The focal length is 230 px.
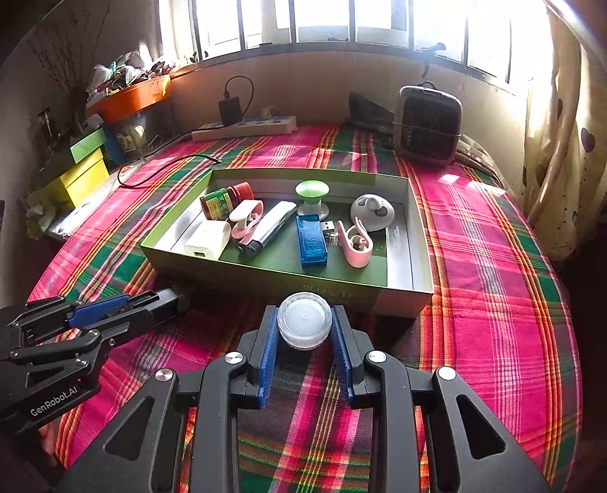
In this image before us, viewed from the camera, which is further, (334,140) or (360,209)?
(334,140)

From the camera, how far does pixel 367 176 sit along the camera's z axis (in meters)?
0.236

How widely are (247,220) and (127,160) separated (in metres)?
0.579

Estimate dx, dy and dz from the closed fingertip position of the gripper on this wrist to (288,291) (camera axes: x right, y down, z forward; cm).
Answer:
(-1.1, -1.1, 3.3)

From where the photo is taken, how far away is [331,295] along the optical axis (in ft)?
0.513

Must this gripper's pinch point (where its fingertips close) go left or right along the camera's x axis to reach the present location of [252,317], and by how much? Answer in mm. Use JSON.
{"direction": "left", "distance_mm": 38}

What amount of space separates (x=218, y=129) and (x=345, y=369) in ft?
1.848

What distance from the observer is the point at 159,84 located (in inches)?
16.72

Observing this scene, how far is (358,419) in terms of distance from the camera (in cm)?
11.3

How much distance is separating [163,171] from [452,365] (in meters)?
0.515

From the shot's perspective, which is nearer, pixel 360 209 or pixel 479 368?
pixel 479 368

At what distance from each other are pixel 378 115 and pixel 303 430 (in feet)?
1.828

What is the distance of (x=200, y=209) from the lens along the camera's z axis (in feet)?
0.865

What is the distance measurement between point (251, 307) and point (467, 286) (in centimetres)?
19.0

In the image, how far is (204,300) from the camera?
0.180 metres

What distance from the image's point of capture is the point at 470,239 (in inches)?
8.42

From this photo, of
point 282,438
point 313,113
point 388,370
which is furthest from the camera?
point 313,113

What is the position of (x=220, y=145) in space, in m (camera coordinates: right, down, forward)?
(-0.179, -0.240, 0.448)

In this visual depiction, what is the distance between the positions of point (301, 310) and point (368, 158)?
0.314 m

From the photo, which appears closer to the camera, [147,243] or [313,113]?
[147,243]

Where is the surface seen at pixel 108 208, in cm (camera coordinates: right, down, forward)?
(-36.0, -8.7, 31.7)

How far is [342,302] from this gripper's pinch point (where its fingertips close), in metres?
0.041

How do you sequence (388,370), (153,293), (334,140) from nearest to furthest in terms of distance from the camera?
(388,370) → (153,293) → (334,140)

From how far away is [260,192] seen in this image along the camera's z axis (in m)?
0.276

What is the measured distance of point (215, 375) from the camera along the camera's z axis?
0.068 metres

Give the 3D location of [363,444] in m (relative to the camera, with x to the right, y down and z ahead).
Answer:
(0.036, 0.112, 0.101)

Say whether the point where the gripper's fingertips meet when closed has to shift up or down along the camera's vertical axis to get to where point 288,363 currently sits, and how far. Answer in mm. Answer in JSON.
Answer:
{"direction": "down", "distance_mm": 36}
